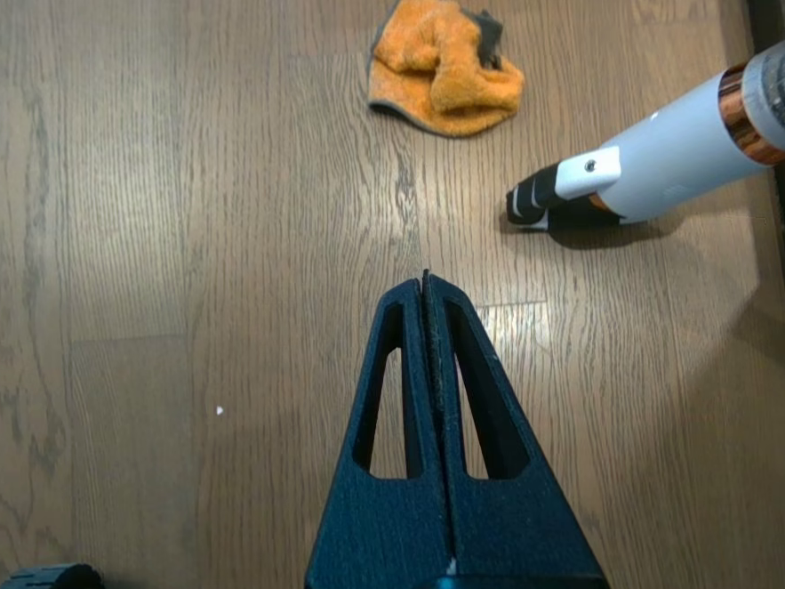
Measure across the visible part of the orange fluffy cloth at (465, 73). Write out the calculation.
Real span ≈ 16.6 cm
Edges: (374, 45), (521, 91)
Span in pixels = √((521 - 374)² + (91 - 45)²) = 154 px
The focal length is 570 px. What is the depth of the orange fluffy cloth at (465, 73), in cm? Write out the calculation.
Depth = focal length · real span / span in pixels = 570 · 16.6 / 154 = 61.4 cm
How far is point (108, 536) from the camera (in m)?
0.583
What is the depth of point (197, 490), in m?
0.583
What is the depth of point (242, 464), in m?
0.584
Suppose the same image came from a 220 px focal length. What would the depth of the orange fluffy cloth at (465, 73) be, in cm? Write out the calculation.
Depth = focal length · real span / span in pixels = 220 · 16.6 / 154 = 23.7 cm
